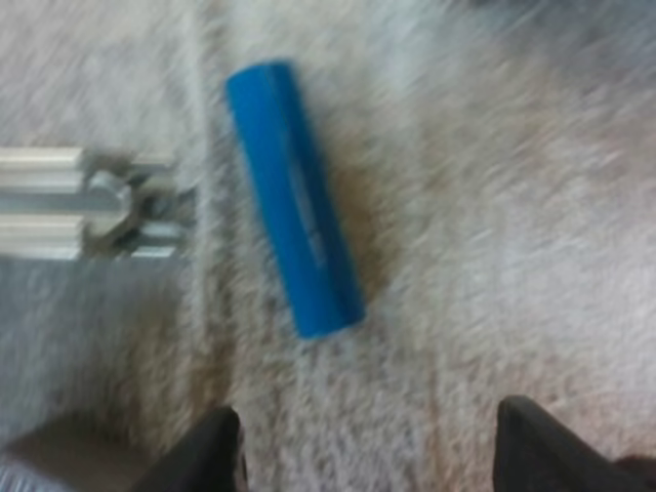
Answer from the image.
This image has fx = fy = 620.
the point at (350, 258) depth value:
0.152 m
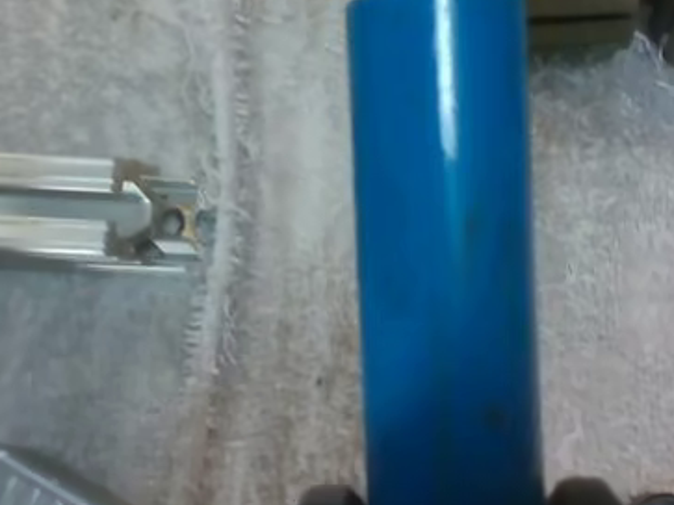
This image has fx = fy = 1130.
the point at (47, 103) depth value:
0.306 m
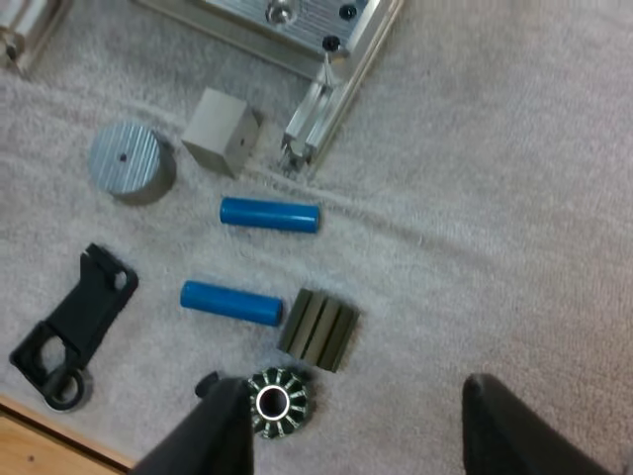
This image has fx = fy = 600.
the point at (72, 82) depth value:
0.439 m
